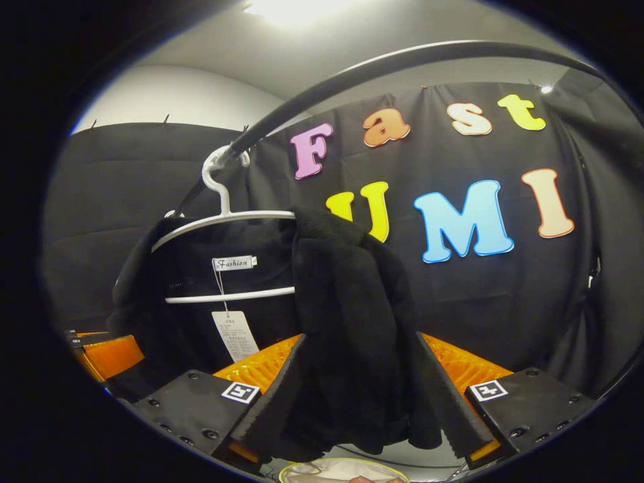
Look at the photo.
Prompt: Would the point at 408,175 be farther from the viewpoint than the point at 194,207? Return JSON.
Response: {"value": false}

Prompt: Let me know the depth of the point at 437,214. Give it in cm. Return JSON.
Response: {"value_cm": 70.6}

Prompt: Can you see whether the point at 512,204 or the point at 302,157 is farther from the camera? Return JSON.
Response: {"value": "point at 302,157"}

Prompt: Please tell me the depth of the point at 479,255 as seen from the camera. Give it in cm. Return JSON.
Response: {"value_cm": 59.1}

